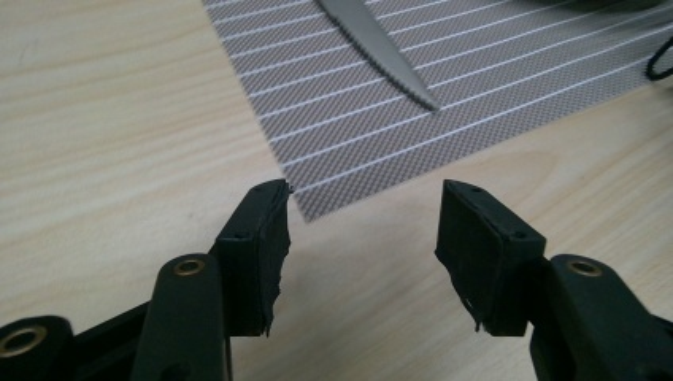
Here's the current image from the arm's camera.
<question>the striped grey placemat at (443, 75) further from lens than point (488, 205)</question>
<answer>Yes.</answer>
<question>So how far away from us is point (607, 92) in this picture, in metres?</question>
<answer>0.163</answer>
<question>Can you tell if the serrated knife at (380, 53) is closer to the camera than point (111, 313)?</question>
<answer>No.</answer>
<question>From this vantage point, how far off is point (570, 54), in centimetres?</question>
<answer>17.3</answer>
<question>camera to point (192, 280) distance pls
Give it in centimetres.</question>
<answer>6.4</answer>
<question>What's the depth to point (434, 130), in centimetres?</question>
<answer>14.6</answer>
